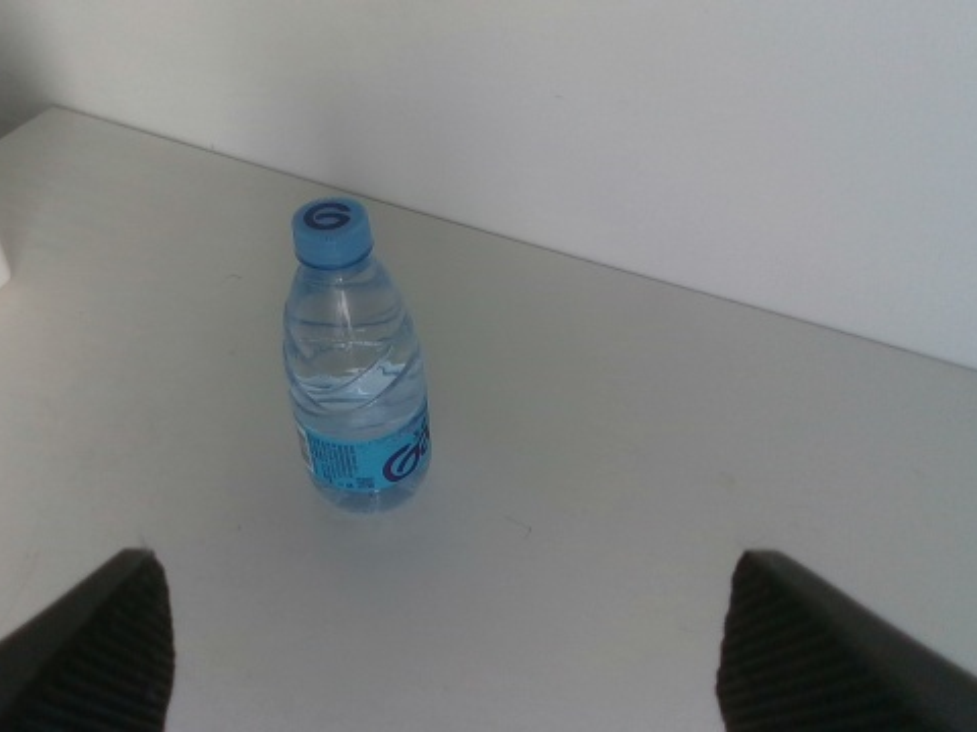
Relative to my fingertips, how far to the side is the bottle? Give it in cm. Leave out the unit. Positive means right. -2.8
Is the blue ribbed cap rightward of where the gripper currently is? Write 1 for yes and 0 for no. 0
